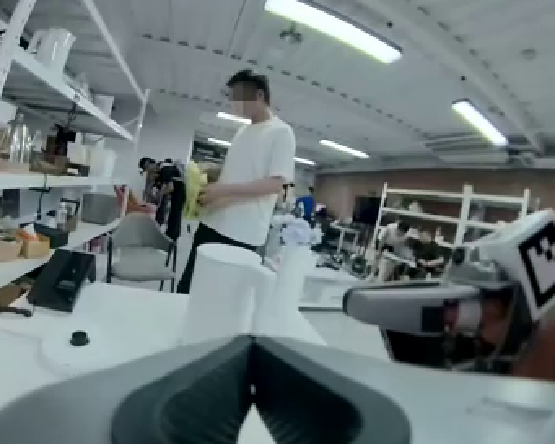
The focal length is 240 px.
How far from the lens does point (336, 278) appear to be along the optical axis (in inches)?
104.64

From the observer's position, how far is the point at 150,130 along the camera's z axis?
4.703 meters

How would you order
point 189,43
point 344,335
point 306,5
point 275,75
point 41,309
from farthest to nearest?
point 275,75
point 189,43
point 344,335
point 306,5
point 41,309

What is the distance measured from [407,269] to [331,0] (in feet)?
11.842

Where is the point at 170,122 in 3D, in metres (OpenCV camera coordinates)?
(-2.308, -2.193, 4.792)

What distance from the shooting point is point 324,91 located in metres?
3.341

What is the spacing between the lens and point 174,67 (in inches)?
126.27

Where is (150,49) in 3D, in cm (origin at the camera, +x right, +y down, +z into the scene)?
(-169.3, -241.6, 267.5)

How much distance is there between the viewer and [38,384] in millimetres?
235

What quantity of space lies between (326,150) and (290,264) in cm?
463.3

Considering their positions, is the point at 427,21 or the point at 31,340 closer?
the point at 31,340

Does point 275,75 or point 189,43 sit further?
point 275,75

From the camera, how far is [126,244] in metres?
1.610

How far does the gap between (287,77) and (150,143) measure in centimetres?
334.2

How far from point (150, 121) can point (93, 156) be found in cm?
400.6

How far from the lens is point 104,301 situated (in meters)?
0.544

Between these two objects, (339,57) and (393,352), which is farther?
(339,57)

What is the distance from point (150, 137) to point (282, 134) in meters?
4.655

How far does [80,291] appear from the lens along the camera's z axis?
485 millimetres

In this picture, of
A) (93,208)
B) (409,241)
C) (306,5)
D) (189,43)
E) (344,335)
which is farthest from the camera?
(409,241)

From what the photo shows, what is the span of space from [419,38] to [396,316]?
2398 mm

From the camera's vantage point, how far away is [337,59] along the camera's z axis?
2577mm

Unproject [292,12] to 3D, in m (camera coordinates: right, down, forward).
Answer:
(0.154, -1.535, 1.476)
